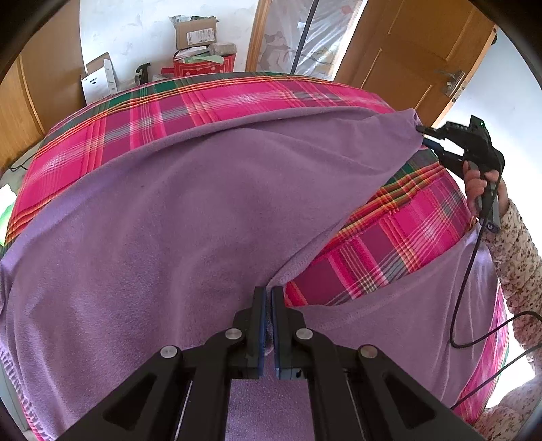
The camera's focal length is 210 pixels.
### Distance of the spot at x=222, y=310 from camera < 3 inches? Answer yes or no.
No

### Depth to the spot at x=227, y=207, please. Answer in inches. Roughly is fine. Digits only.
6

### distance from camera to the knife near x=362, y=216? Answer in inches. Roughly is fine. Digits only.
Knife not visible

